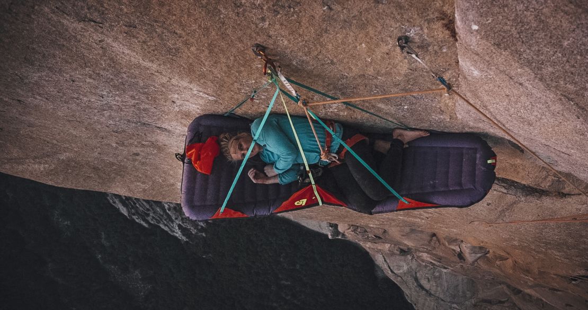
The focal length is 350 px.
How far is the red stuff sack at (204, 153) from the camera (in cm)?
254.3
